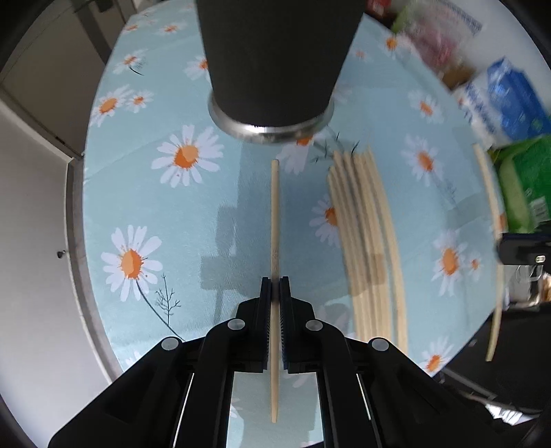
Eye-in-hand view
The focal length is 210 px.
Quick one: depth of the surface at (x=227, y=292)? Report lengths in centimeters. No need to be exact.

I'd say 14 cm.

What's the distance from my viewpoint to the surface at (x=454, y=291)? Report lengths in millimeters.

Around 153 mm.

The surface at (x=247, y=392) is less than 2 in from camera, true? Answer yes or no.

No

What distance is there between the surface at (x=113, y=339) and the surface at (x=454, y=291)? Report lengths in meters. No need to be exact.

roughly 0.32 m

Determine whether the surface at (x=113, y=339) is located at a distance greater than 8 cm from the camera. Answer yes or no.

Yes

